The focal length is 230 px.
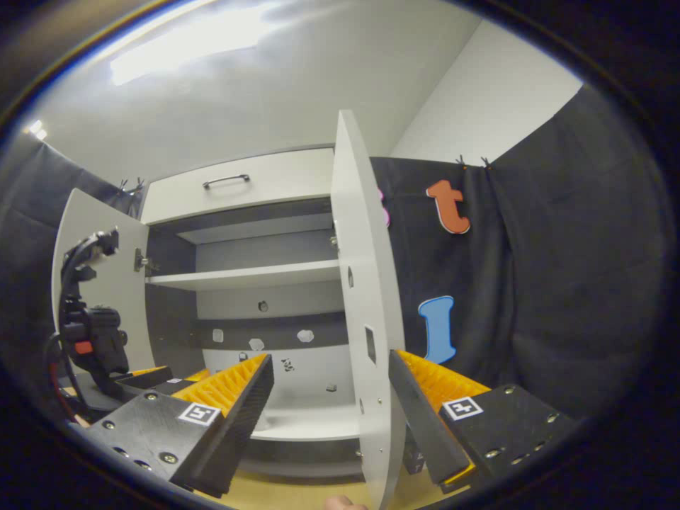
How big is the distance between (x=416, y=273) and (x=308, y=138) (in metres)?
1.717

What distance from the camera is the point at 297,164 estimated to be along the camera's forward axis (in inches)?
19.68

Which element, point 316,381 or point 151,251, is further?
point 316,381

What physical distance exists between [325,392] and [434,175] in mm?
1098

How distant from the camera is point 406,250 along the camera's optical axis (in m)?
0.802

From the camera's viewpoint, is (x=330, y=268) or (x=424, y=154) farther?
(x=424, y=154)

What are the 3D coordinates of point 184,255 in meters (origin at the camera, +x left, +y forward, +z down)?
(0.491, 0.595, -0.001)

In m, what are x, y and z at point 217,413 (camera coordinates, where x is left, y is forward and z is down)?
(0.047, 0.058, 0.070)

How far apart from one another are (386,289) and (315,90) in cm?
179.5

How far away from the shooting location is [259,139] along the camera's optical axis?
168.3cm

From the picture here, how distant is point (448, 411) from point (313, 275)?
1.538 ft

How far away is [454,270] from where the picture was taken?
0.793 meters

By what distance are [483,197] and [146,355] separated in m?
1.380

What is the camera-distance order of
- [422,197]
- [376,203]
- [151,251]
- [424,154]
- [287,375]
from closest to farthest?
1. [376,203]
2. [151,251]
3. [287,375]
4. [422,197]
5. [424,154]

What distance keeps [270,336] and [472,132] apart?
1.608 metres

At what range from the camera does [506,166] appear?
2.657 ft

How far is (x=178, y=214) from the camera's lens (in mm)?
427

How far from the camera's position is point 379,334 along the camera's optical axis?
179 mm

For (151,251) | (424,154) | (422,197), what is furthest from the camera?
(424,154)

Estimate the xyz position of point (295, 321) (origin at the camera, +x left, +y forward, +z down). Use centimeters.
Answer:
(14.0, 67.4, 24.0)

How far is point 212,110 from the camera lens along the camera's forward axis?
3.896ft

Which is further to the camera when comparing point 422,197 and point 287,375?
point 422,197

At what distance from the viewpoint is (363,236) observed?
8.22 inches
